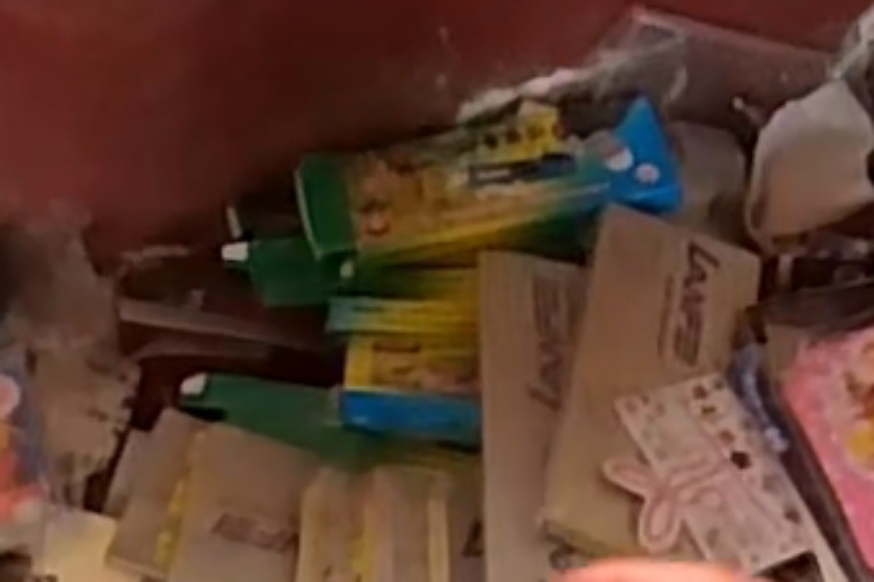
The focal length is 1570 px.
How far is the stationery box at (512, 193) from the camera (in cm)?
86.4
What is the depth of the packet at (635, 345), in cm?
76.3
